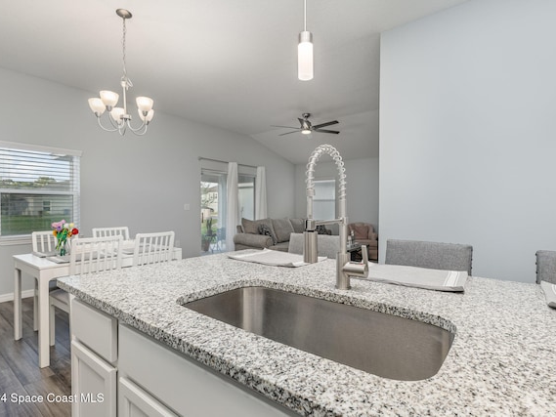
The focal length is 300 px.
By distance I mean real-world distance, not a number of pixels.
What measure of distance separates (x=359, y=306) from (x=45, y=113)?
4.59 meters

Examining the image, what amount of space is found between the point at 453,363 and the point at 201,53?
3417 millimetres

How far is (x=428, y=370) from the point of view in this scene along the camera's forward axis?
796 mm

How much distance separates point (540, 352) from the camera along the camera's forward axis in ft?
1.95

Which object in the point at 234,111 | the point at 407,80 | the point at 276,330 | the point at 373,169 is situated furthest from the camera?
the point at 373,169

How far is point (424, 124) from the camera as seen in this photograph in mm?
2572

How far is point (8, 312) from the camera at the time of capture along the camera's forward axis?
10.5ft

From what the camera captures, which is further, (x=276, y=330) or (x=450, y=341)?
(x=276, y=330)

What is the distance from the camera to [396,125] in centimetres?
272

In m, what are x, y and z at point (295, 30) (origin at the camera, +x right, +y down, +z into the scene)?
(0.16, -1.64, 2.72)

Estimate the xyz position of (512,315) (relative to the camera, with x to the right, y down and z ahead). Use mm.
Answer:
(639, 293, 793)

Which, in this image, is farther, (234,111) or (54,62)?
(234,111)

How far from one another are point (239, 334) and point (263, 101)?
4.40 m

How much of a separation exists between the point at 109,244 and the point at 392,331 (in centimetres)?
233

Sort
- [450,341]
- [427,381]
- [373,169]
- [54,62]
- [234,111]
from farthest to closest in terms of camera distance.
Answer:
[373,169] → [234,111] → [54,62] → [450,341] → [427,381]

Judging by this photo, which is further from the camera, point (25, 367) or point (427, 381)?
point (25, 367)

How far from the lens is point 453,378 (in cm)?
50

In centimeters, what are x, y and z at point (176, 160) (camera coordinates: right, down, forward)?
(-182, -86, 533)

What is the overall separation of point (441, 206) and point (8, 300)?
15.9 feet

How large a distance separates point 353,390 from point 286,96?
14.4 feet

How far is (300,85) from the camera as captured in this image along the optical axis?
3983mm

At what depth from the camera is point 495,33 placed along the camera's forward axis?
7.38 ft

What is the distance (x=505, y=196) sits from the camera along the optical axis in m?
2.22
